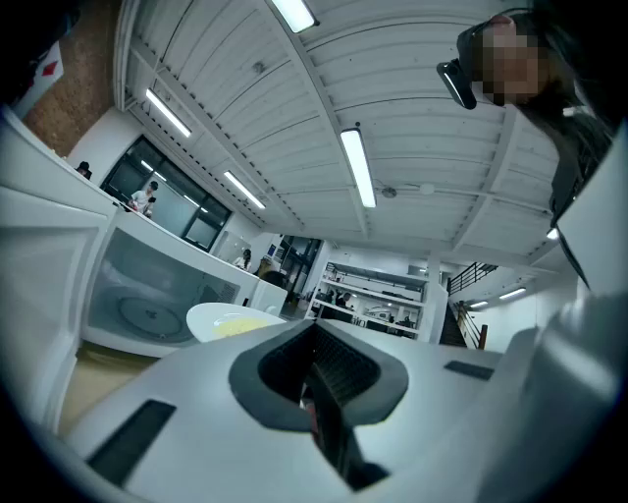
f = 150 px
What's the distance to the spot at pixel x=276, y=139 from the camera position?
About 1.92 m
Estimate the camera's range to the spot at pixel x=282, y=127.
About 1.70 m
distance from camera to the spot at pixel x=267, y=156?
About 2.29 m
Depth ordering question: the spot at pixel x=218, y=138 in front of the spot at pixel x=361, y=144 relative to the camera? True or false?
False
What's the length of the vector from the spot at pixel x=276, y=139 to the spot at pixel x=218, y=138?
About 1.11 m
